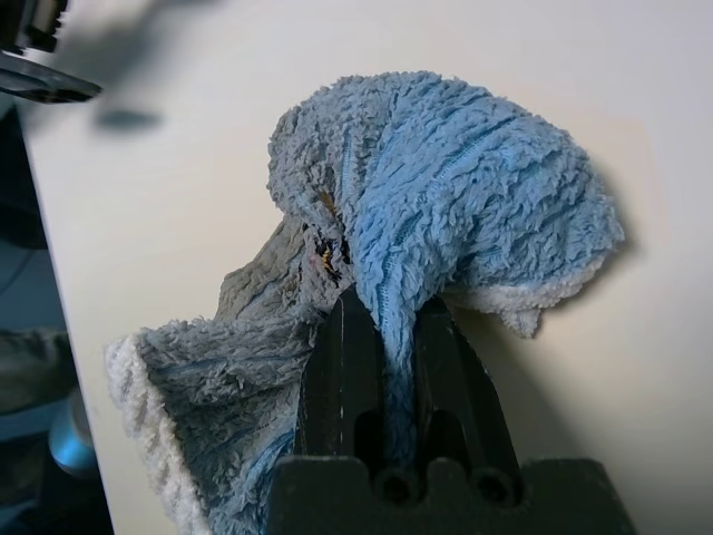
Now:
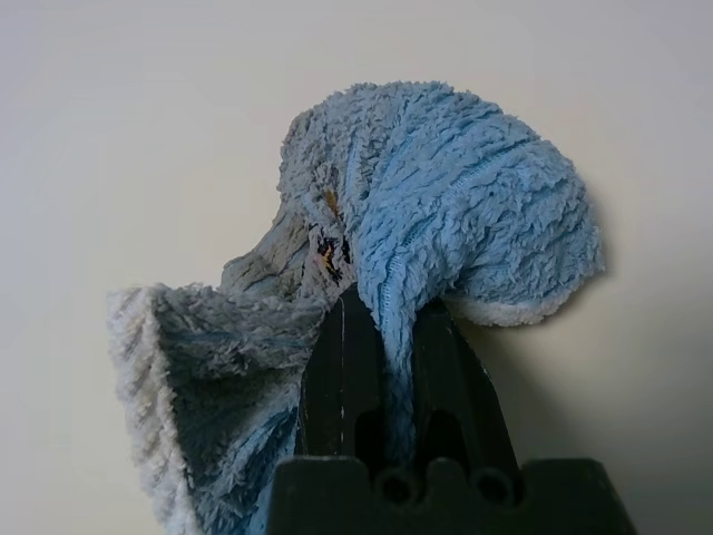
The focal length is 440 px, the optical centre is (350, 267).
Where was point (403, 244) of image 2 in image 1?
moved
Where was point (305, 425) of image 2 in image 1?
on the gripper
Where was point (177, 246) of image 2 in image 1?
[518, 16]
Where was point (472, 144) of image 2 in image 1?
moved
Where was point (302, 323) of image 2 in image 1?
moved
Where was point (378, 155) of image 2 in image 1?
moved
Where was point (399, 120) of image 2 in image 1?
moved
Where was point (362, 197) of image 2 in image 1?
moved
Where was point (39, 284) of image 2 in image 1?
[318, 64]
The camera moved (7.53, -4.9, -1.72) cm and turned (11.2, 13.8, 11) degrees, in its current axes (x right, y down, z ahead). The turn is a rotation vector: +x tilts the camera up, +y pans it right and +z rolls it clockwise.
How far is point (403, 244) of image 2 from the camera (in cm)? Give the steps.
Match in image 1: it moved, so can't triangulate
Depth: about 10.4 cm
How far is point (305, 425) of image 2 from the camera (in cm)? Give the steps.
Match in image 1: it moves with the camera, so can't triangulate
Depth: about 7.6 cm
